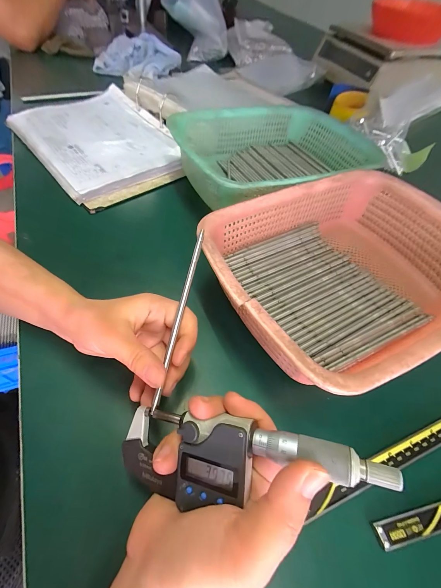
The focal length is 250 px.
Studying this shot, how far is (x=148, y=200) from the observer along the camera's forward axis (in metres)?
0.40

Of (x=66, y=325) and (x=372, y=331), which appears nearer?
(x=66, y=325)

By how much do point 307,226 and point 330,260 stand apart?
0.07m

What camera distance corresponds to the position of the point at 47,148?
408mm

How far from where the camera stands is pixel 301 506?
0.357 ft

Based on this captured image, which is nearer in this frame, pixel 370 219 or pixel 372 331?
pixel 372 331

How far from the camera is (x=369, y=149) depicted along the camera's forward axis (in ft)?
1.39

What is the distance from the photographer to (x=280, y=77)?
735mm

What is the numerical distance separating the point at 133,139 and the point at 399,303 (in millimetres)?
487

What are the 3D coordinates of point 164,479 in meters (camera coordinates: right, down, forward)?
(-0.038, 0.123, 0.156)

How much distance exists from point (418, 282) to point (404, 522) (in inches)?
10.62

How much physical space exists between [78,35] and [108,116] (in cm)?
55.5

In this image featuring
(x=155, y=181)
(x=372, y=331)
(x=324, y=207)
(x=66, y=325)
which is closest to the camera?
(x=66, y=325)

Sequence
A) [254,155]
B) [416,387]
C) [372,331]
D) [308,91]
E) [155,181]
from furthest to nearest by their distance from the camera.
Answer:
1. [308,91]
2. [254,155]
3. [155,181]
4. [416,387]
5. [372,331]

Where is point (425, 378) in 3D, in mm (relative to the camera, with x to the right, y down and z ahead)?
(226, 97, 296)

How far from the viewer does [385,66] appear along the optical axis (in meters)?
0.60

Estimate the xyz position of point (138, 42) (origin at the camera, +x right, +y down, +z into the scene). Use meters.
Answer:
(-0.215, -0.640, 0.674)

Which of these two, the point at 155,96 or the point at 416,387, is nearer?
the point at 416,387

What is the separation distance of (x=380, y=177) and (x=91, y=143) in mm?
459

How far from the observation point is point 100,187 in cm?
37.6

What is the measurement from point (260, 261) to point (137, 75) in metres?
0.60

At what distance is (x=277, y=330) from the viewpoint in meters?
0.20

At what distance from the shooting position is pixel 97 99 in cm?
53.1
